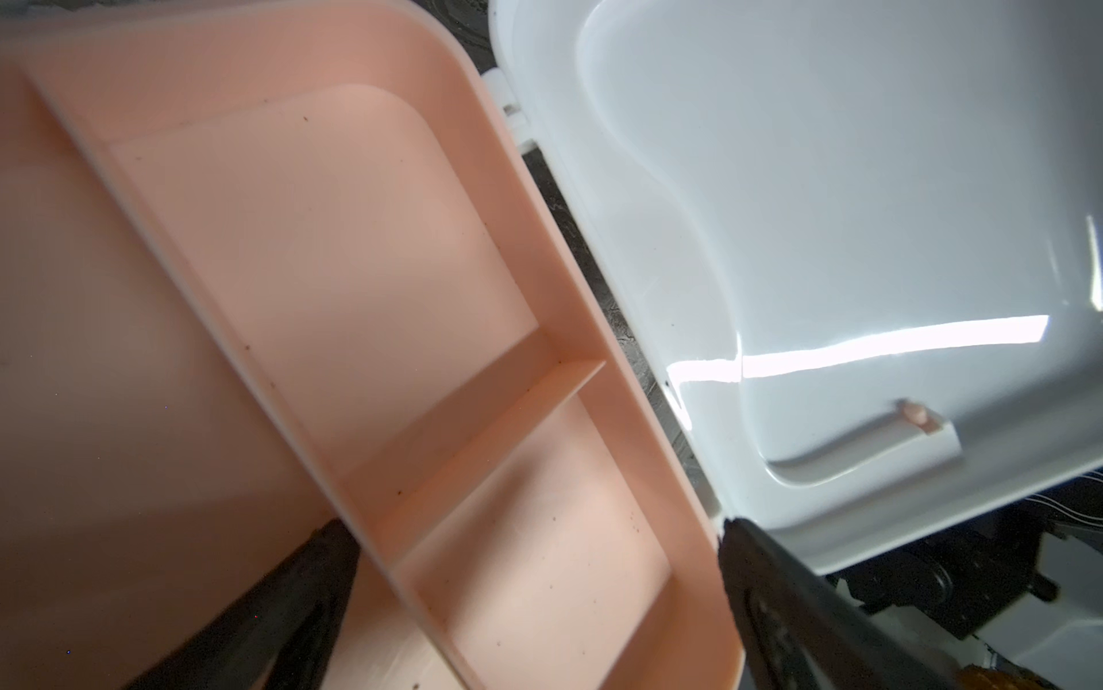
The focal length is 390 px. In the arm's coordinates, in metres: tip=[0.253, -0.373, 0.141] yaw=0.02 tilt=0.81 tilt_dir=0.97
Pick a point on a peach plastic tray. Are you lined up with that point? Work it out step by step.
Peach plastic tray: pixel (293, 140)
Spot straight below the gripper: (479, 505)
Offset right in the image ≈ -0.060 m
Offset up in the image ≈ 0.095 m
Image right, in the arm's axes = (cos(yaw), sin(yaw)) = (cos(0.02), sin(0.02)) = (1.000, 0.020)
Image up, in the arm's axes = (-sin(yaw), cos(yaw)) = (-0.020, 1.000)
Move = offset right × image right + offset up × image up = -0.060 × (1.000, 0.020) + 0.095 × (-0.020, 1.000) = (-0.062, 0.094) m
Goal = tip + move = (0.253, -0.373) + (-0.062, 0.094) = (0.191, -0.279) m
Length of the move = √((-0.062)² + 0.094²) = 0.113 m
Lined up (within 0.02 m)? 0.113 ≥ 0.02, so no
